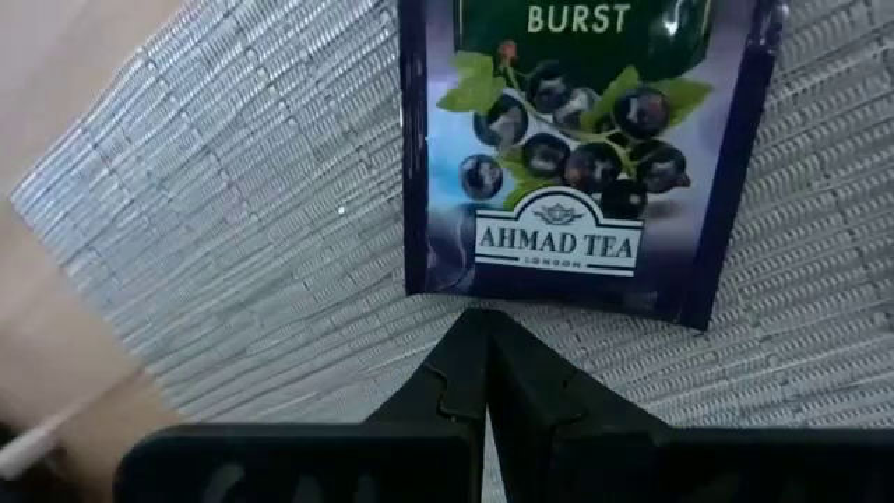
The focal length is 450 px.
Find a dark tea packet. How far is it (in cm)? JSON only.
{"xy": [584, 102], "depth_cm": 7.9}
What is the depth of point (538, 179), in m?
0.086
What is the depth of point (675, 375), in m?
0.103
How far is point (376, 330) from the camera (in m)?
0.117
